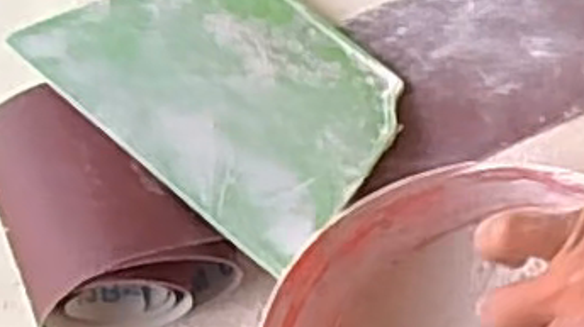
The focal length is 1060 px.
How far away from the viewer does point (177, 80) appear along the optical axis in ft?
1.652

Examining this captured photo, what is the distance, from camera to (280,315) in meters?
0.434

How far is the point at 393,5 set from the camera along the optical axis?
1.811 feet

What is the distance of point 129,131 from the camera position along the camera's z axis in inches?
18.96

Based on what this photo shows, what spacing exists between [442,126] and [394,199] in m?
0.082

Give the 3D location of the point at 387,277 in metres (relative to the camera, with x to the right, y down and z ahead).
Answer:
(0.044, 0.052, 0.486)

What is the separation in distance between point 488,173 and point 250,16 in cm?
15.3

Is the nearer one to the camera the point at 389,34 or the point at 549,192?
the point at 549,192

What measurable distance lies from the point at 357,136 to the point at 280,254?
79 millimetres

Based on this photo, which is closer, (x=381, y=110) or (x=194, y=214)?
(x=194, y=214)

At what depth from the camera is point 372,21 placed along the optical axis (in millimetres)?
550

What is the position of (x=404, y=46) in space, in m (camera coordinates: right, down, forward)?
(0.058, -0.060, 0.542)

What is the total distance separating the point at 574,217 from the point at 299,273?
11.5 cm

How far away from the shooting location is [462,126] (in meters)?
0.521

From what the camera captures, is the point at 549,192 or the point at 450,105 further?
the point at 450,105

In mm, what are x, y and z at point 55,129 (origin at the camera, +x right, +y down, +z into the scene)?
(-104, -15, 483)

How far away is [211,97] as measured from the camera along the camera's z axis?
19.74 inches

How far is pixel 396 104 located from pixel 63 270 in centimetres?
17.8

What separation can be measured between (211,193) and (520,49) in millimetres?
177

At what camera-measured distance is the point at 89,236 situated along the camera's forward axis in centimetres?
45.6

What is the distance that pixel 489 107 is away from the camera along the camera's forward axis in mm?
523
